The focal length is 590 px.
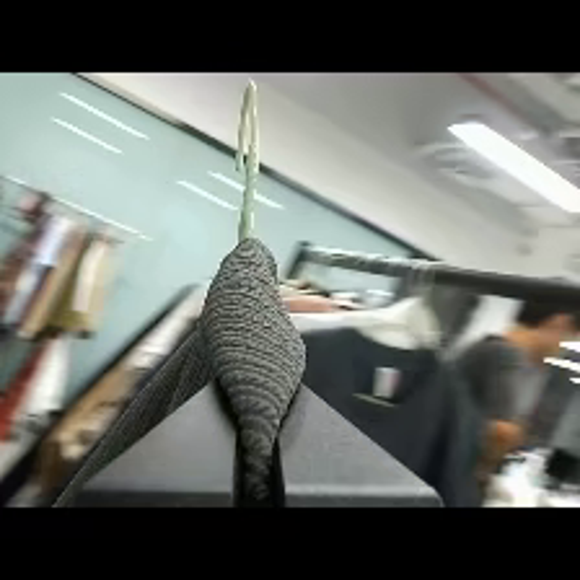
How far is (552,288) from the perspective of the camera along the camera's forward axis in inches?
26.57

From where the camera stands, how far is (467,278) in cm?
76.5

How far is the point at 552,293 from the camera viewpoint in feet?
2.21
